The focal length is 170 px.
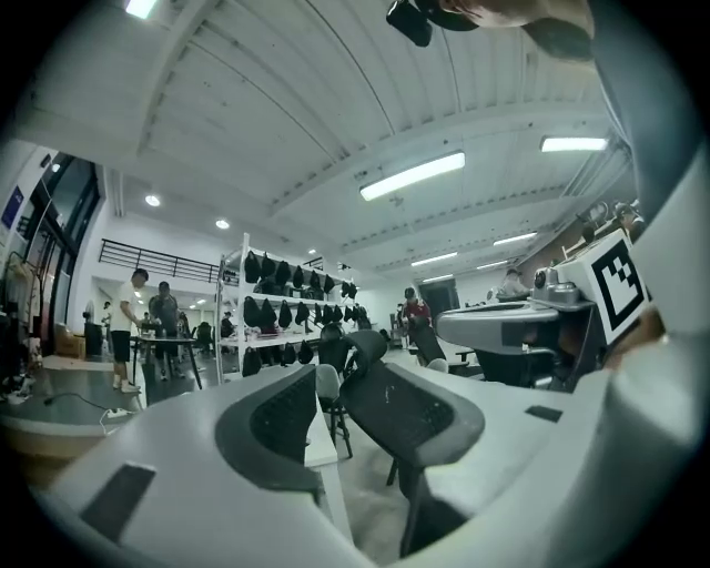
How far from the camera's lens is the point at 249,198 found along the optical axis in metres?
1.951

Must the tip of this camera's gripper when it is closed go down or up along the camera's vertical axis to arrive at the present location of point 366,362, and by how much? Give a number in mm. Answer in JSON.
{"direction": "down", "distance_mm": 227}

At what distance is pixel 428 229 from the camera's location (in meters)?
3.168

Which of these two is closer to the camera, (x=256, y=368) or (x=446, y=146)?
(x=256, y=368)

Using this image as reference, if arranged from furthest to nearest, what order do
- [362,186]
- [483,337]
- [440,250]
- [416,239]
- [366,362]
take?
[440,250], [416,239], [362,186], [366,362], [483,337]

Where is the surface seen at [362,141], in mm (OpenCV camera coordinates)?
(85, -1518, 1459)

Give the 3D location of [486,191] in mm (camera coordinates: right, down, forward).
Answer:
(2258, -1593, 2207)

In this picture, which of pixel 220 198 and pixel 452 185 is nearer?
pixel 220 198

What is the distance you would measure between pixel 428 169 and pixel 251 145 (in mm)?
1865

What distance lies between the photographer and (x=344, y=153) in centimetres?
159.6

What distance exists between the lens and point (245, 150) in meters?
1.292

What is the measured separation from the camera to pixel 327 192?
216.8 cm

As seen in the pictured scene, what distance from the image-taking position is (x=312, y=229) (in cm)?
304.3

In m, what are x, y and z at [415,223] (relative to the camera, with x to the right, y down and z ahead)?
(1.250, -1.245, 3.201)

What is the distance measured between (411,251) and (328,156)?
11.679 feet

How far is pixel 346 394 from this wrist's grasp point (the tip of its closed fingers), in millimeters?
522

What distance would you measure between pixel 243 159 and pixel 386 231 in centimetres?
280.9

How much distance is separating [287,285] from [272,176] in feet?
4.499

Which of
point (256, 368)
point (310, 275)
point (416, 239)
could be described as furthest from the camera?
point (416, 239)

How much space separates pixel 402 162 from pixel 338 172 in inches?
31.10

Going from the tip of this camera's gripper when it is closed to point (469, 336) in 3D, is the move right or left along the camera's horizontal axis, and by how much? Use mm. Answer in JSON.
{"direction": "right", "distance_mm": 89}

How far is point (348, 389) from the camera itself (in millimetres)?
538

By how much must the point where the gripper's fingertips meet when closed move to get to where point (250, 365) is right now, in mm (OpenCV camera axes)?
(-830, 590, 1016)

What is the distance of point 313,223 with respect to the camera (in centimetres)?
288.3

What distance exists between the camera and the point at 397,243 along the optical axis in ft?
13.098

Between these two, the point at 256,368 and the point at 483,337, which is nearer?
the point at 483,337

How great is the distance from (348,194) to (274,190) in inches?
40.92
